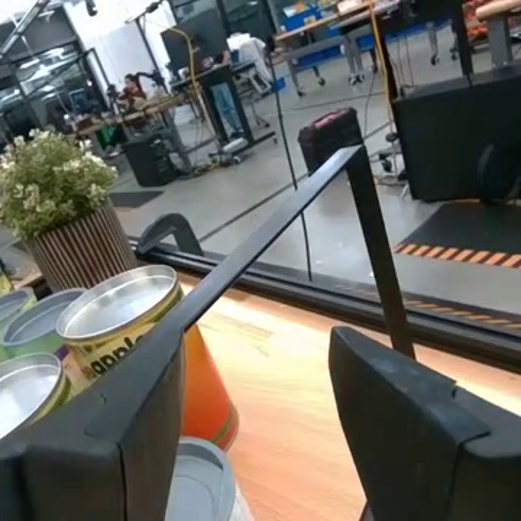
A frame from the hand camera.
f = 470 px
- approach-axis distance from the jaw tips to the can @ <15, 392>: 7 centimeters
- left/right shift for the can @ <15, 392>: left 10 centimeters
